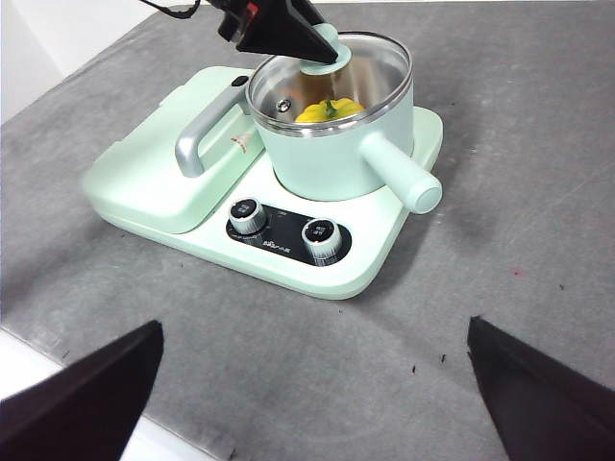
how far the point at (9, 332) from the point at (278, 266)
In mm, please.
333 millimeters
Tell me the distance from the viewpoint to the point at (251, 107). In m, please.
0.389 meters
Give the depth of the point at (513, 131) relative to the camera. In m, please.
0.513 meters
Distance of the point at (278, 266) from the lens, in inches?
15.3 inches
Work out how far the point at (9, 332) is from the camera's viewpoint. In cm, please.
48.4 centimeters
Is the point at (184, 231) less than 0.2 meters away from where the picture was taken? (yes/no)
no
